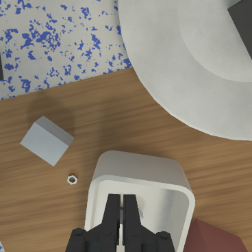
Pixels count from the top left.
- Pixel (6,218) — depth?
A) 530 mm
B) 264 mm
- B)
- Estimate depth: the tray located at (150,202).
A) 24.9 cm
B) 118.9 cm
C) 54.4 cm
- A)
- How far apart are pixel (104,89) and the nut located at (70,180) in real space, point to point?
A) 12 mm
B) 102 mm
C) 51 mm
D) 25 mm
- B)
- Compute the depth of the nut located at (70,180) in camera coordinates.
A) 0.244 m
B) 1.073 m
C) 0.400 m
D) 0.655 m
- A)
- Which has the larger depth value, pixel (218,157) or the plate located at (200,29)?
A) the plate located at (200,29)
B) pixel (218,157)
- B)
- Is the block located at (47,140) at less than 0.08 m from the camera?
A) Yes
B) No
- B)
